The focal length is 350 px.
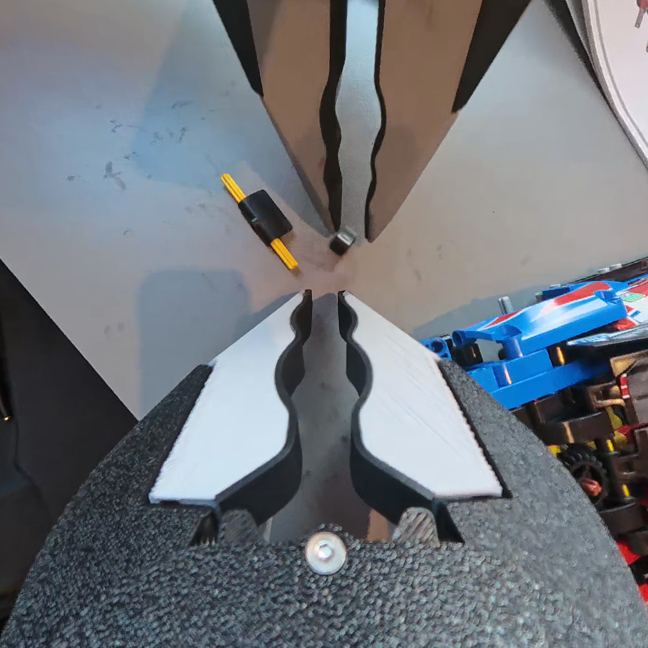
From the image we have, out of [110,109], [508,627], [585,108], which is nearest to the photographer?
[508,627]

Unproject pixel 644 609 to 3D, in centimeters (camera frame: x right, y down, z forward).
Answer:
(4.6, 4.1, 4.8)

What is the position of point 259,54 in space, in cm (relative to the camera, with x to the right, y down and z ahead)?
(-2.0, -8.4, 11.1)

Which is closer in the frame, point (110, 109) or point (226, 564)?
point (226, 564)

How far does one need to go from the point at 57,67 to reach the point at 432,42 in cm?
17.5

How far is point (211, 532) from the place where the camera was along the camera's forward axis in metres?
0.060

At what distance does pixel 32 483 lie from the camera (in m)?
0.214

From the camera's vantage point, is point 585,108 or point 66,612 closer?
point 66,612

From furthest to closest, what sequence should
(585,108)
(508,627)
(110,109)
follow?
(585,108) > (110,109) > (508,627)

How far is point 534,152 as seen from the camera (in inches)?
7.86

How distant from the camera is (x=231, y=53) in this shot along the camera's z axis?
0.595ft

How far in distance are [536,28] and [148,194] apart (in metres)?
0.244

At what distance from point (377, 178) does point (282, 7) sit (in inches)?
2.21

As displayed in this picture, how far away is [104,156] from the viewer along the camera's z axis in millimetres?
166

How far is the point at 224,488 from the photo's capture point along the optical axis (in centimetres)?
6.4

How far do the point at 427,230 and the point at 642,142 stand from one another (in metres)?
0.151

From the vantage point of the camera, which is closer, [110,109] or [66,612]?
[66,612]

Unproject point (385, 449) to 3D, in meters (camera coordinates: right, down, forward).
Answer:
(0.013, 0.026, 0.071)

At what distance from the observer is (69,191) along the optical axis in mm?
161

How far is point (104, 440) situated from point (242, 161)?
191 mm

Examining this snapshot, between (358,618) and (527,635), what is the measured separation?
21 mm

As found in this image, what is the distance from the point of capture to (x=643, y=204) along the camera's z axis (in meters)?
0.206

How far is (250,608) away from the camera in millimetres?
45
